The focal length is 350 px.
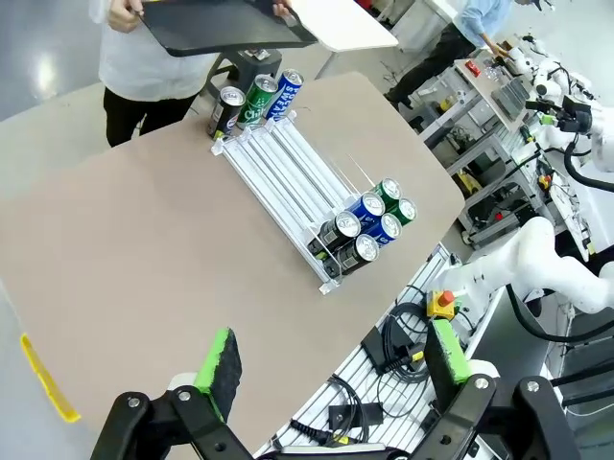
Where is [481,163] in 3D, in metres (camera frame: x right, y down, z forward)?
(1.529, -0.619, 2.737)

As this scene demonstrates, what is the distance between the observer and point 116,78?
77.8 cm

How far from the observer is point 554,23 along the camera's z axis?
2536 mm

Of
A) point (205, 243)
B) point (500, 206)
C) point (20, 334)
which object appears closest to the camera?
point (205, 243)

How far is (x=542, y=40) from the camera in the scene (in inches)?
107.15

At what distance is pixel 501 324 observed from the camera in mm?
1052

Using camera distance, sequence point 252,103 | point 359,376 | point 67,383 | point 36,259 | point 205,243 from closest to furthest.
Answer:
1. point 67,383
2. point 36,259
3. point 205,243
4. point 252,103
5. point 359,376

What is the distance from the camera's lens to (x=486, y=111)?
2.961 metres

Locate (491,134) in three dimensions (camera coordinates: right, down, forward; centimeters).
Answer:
(124.6, -66.9, 204.3)

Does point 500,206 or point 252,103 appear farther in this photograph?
point 500,206

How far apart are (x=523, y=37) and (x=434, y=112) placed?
1.777 m

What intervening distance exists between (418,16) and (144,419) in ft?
14.068

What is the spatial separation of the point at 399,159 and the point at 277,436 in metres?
0.814

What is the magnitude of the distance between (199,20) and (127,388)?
72.0 centimetres

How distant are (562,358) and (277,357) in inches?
139.99

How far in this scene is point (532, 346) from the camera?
1098 mm

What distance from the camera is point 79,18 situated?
170.2 cm

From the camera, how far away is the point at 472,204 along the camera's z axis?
2390 millimetres

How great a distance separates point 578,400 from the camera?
1017 mm

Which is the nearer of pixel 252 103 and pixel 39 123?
pixel 252 103

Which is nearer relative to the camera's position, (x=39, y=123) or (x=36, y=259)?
(x=36, y=259)

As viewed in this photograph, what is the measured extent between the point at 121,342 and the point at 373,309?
50.2 centimetres

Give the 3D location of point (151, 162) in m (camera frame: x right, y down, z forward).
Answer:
(-0.298, -0.138, 0.614)
